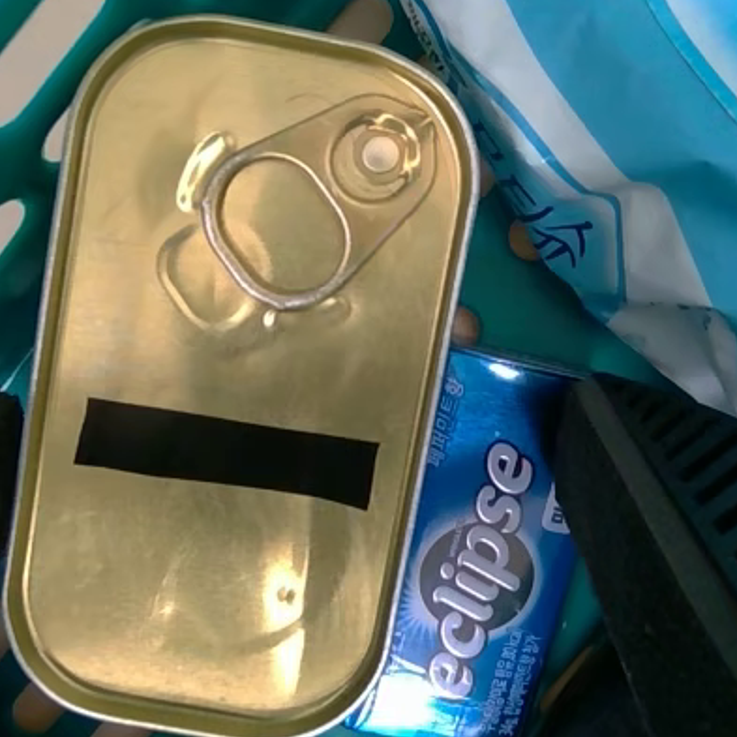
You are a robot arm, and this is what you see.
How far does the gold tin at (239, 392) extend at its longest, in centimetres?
around 10.0 centimetres
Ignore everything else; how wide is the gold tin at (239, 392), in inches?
Close to 2.2 inches.
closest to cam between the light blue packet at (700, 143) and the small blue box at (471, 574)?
The light blue packet is nearer the lens.
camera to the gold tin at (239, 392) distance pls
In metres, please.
The depth is 0.104 metres.
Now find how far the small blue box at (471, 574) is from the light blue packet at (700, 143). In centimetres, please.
They're about 8.3 centimetres apart.
